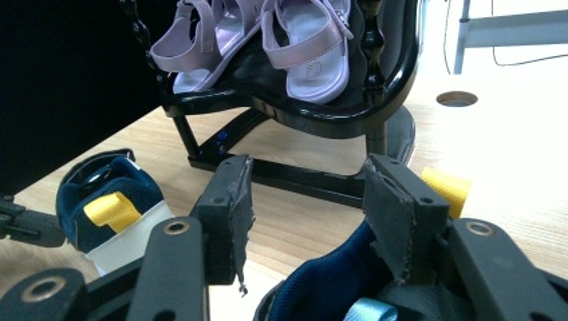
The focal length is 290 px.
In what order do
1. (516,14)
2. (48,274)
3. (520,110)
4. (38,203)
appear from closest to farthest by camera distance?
1. (48,274)
2. (520,110)
3. (38,203)
4. (516,14)

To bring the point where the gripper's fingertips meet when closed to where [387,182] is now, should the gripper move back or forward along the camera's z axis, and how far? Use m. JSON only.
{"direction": "back", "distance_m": 0.025}

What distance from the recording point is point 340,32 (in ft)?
0.695

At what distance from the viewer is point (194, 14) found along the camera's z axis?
0.302m

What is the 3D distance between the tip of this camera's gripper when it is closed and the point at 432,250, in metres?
0.051

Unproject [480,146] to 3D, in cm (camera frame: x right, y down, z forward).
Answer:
(21.0, -1.4, 30.9)

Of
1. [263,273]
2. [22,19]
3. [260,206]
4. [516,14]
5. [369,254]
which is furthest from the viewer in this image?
[516,14]

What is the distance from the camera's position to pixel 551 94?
0.357 m

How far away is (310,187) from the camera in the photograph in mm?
297

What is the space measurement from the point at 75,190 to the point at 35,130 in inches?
35.60

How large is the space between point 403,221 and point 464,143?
0.294 metres

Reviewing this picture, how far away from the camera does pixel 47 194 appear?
0.421 metres

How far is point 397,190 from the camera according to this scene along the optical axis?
0.081m

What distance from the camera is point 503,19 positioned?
134.2 centimetres

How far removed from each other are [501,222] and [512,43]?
1.603 metres

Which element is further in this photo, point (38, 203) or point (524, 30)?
point (524, 30)

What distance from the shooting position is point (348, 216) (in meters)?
0.270

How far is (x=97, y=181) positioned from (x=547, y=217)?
0.366 m

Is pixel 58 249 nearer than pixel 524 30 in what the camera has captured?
Yes

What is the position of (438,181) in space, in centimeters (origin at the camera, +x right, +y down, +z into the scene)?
(6.8, 0.9, 12.6)

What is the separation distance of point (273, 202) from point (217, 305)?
0.375 feet

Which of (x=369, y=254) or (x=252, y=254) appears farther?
(x=252, y=254)

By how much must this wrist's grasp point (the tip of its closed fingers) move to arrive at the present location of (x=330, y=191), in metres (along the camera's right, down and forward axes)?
(0.037, 0.025, 0.173)

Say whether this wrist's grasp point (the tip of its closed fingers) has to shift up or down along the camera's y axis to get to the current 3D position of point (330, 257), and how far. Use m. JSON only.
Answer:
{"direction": "down", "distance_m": 0.043}

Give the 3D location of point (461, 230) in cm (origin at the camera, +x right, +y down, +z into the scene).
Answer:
(4.0, 1.6, 6.5)

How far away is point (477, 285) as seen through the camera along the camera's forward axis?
0.053 m

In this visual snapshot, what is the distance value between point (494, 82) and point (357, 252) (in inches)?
15.73
